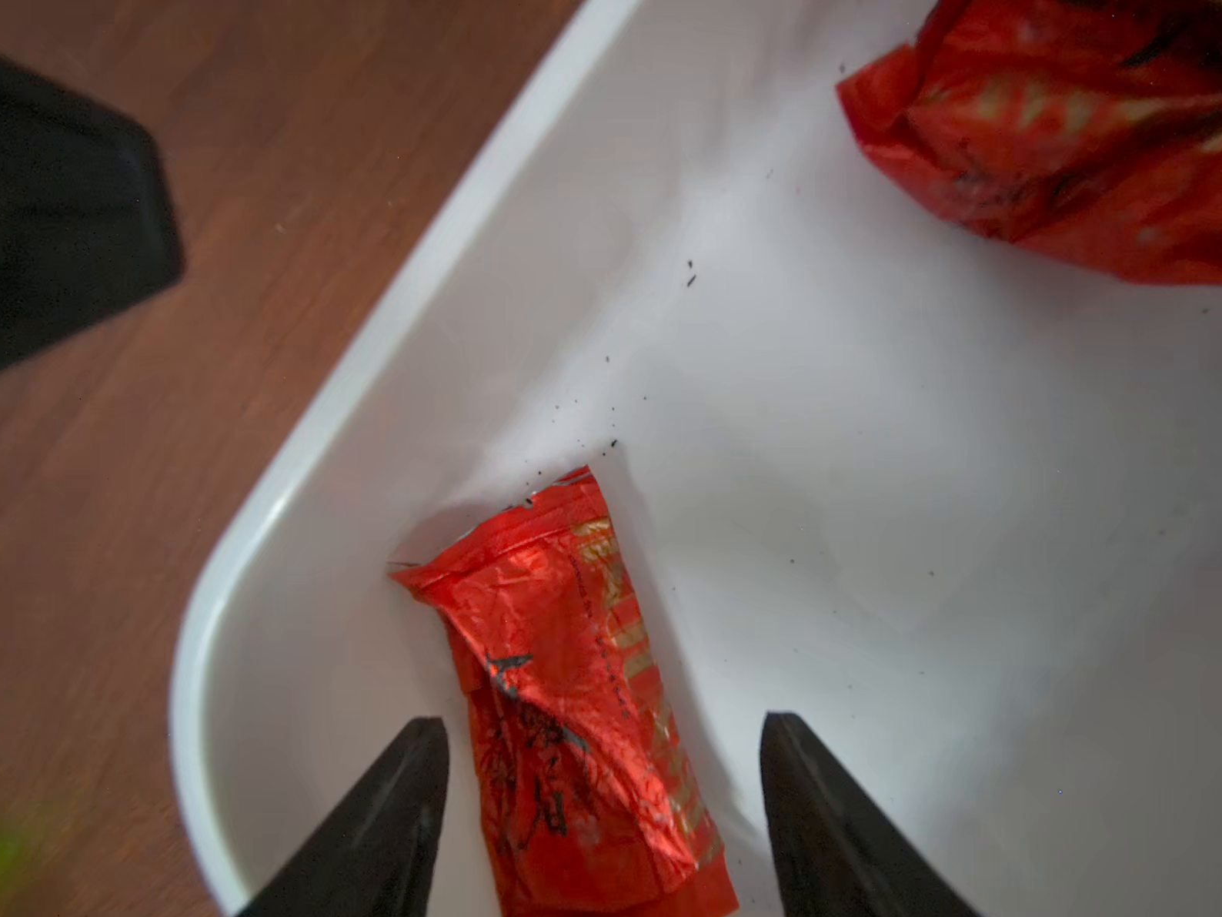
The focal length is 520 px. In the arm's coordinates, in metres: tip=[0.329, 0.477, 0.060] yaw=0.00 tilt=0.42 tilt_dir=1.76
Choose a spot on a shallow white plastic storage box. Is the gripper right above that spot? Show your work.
Shallow white plastic storage box: pixel (988, 489)
Spot straight below the gripper: (623, 687)
Gap right in the picture: about 0.086 m
Gap up in the picture: about 0.043 m
Picture right, in the arm's axes = (cos(yaw), sin(yaw)) = (cos(0.00), sin(0.00)) = (1.000, 0.000)
Picture up, in the arm's axes = (-sin(yaw), cos(yaw)) = (0.000, 1.000)
Move = gap right * picture right + gap up * picture up = 0.086 * (1.000, 0.000) + 0.043 * (0.000, 1.000) = (0.086, 0.043) m
Goal = tip + move = (0.329, 0.477) + (0.086, 0.043) = (0.415, 0.520) m
Distance to move = sqrt(0.086^2 + 0.043^2) = 0.096 m
Lined up (within 0.02 m)? 0.096 >= 0.02, so no
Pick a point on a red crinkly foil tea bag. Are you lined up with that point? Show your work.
Red crinkly foil tea bag: pixel (598, 825)
Spot straight below the gripper: (623, 687)
Gap right in the picture: about -0.005 m
Gap up in the picture: about -0.027 m
Picture right, in the arm's axes = (cos(yaw), sin(yaw)) = (cos(0.00), sin(0.00)) = (1.000, 0.000)
Picture up, in the arm's axes = (-sin(yaw), cos(yaw)) = (0.000, 1.000)
Move = gap right * picture right + gap up * picture up = -0.005 * (1.000, 0.000) + (-0.027) * (0.000, 1.000) = (-0.005, -0.027) m
Goal = tip + move = (0.329, 0.477) + (-0.005, -0.027) = (0.324, 0.450) m
Distance to move = sqrt((-0.005)^2 + (-0.027)^2) = 0.027 m
Lined up (within 0.02 m)? 0.027 >= 0.02, so no
